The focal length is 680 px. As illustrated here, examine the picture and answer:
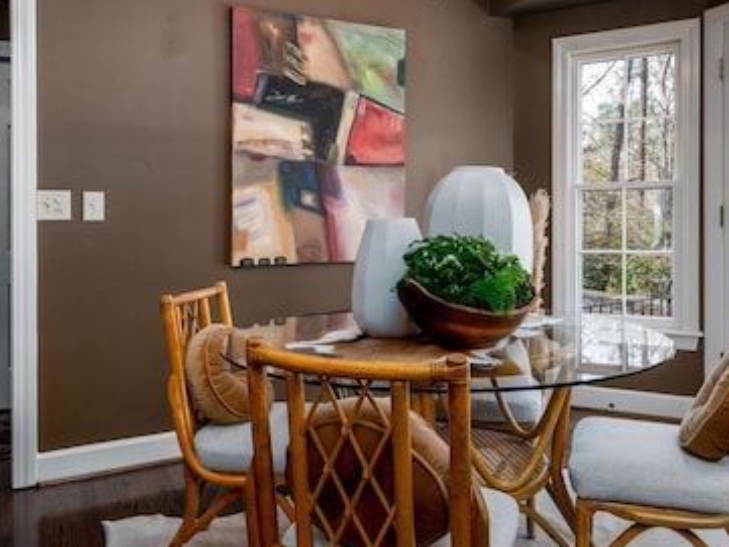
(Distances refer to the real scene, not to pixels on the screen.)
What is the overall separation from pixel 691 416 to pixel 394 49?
99.3 inches

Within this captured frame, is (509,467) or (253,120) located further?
(253,120)

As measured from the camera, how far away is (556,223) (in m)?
3.99

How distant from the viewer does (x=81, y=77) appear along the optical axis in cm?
298

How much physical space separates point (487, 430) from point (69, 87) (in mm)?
2251

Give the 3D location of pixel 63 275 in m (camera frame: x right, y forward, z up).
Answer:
(-1.29, 3.02, 0.00)

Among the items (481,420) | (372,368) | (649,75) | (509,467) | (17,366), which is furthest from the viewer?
(649,75)

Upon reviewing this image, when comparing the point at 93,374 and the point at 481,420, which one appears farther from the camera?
the point at 93,374

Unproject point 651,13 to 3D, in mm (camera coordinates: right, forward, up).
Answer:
(1589, 3597, 1441)

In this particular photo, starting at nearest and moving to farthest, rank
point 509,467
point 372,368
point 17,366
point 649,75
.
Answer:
point 372,368 → point 509,467 → point 17,366 → point 649,75

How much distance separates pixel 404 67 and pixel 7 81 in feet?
7.84

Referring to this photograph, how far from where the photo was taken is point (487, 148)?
404 cm

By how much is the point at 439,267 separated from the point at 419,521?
2.36 ft

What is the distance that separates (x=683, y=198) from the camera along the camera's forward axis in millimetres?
3585

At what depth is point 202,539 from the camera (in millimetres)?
2408

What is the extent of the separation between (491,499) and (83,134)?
2.41 meters

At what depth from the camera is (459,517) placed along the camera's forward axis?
114 cm

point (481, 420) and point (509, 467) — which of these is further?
point (481, 420)

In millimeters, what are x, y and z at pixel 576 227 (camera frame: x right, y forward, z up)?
(1271, 3984, 280)

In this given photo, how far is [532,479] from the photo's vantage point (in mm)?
1990

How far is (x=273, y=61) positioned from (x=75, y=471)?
2.06 m

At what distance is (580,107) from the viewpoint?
3.94 m

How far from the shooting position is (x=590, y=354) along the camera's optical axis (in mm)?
1805
